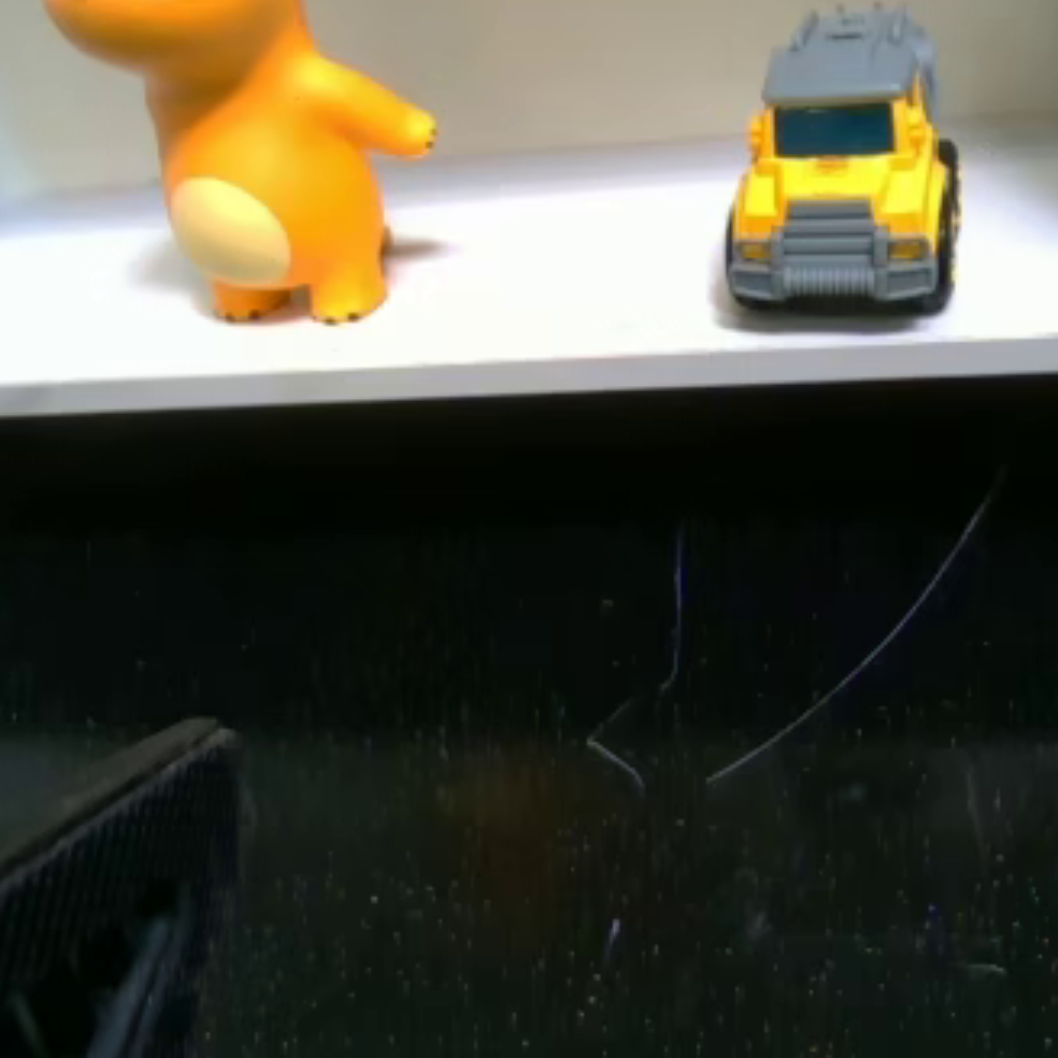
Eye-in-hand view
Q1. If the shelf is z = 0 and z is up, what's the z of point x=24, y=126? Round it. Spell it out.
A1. Three centimetres

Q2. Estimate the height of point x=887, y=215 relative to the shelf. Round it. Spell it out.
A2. Three centimetres

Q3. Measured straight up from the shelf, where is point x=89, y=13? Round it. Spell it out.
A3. Ten centimetres

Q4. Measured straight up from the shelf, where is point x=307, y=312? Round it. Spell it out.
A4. Zero centimetres

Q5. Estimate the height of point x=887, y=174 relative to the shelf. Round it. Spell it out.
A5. Four centimetres

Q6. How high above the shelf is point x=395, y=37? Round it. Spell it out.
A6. Five centimetres

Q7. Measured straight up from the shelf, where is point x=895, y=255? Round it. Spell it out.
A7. Two centimetres

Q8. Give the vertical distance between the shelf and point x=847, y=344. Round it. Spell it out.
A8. Zero centimetres

